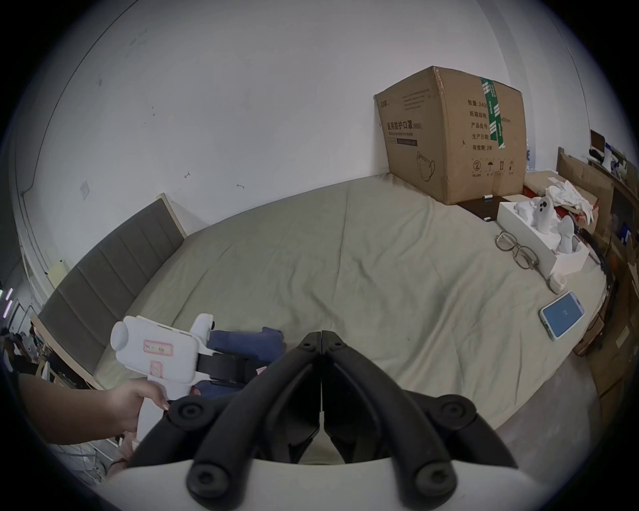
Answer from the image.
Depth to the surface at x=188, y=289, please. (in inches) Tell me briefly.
The camera sees the surface at x=188, y=289 at a depth of 21.9 inches.
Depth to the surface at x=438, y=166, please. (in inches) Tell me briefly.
The camera sees the surface at x=438, y=166 at a depth of 21.6 inches.
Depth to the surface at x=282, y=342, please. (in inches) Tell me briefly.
The camera sees the surface at x=282, y=342 at a depth of 12.0 inches.
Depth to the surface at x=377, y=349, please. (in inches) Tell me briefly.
The camera sees the surface at x=377, y=349 at a depth of 10.5 inches.
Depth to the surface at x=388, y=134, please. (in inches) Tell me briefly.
The camera sees the surface at x=388, y=134 at a depth of 34.3 inches.
